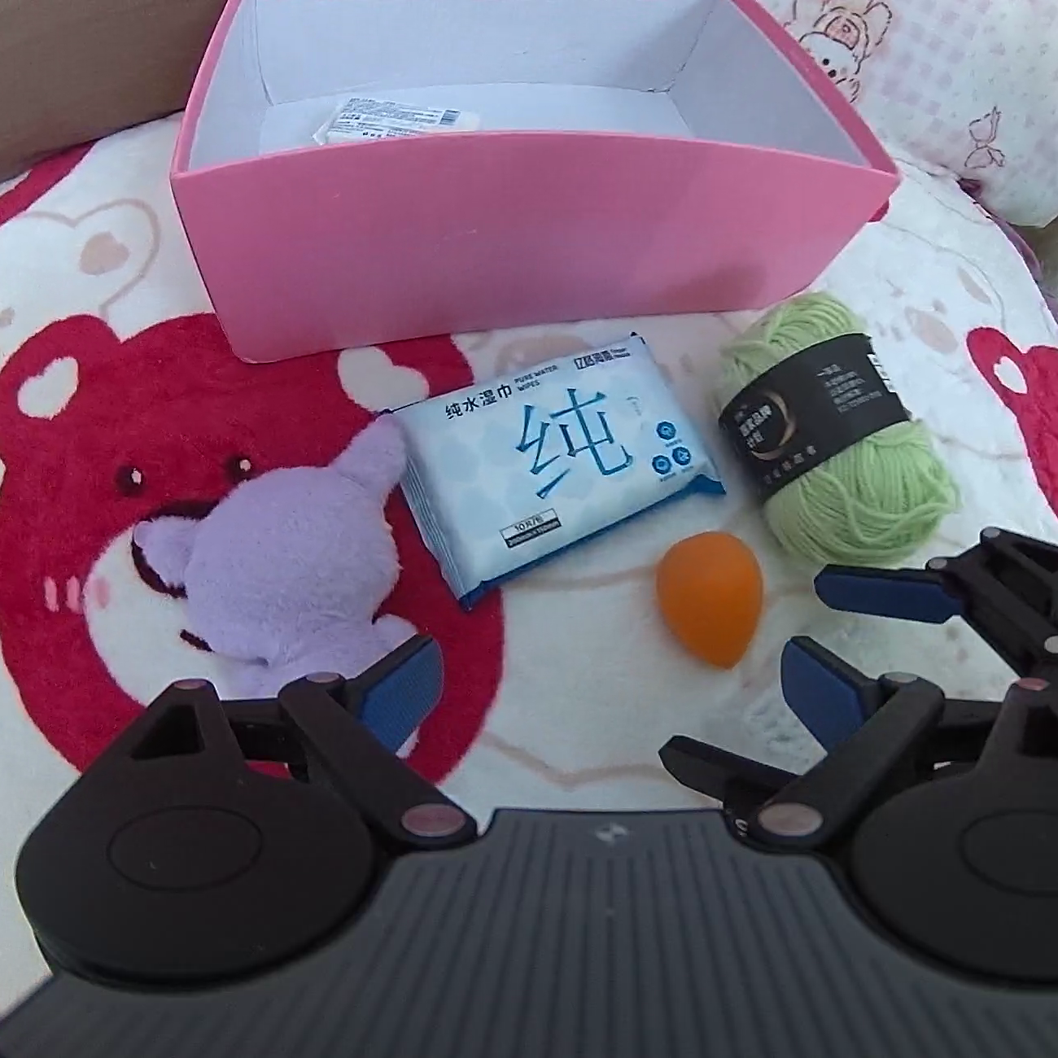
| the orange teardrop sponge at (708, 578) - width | 4 centimetres |
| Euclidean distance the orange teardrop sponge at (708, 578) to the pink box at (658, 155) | 15 centimetres |
